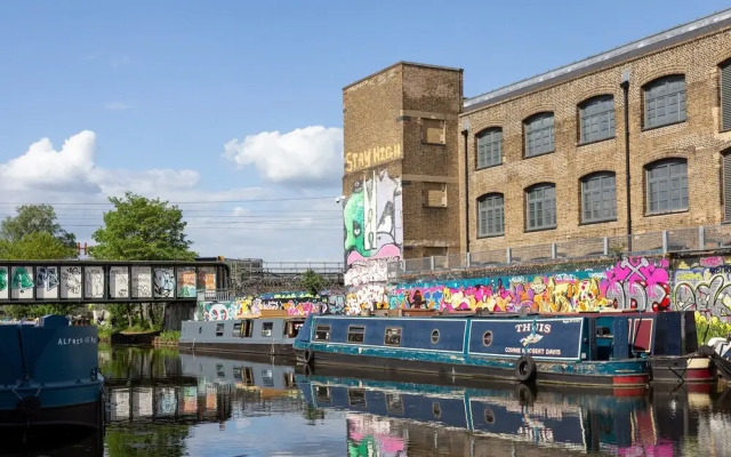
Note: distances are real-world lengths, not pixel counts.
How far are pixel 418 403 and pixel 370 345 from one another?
31.1 feet

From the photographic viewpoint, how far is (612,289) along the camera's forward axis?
2983 cm

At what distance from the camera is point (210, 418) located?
2012cm

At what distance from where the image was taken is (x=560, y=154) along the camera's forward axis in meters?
36.7

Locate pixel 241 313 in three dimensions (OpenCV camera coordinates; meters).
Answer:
(-6.40, 4.40, 48.91)

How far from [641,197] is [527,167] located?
6.21m

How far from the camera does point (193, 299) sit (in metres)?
56.6

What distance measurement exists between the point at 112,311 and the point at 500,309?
40521 mm

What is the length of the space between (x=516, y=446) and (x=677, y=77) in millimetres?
20308

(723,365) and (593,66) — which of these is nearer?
(723,365)

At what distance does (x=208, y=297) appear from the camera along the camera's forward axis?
5553 cm

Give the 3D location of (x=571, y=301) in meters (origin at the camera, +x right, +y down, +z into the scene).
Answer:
(6.83, 2.40, 31.36)

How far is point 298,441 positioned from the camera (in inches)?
648

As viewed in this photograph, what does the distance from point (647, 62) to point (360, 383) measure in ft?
49.9

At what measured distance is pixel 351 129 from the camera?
150 ft

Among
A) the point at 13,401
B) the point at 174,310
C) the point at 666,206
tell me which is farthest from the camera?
the point at 174,310

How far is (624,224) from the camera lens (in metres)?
33.7

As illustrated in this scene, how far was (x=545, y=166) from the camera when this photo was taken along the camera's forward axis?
1473 inches

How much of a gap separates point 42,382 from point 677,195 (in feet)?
75.4

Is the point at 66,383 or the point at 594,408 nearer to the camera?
the point at 66,383

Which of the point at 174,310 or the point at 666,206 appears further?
the point at 174,310

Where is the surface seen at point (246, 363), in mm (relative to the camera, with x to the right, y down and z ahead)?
(-4744, 5379, 37625)

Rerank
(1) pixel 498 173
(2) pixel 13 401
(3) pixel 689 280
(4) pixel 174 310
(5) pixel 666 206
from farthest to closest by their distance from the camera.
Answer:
(4) pixel 174 310 > (1) pixel 498 173 > (5) pixel 666 206 > (3) pixel 689 280 > (2) pixel 13 401
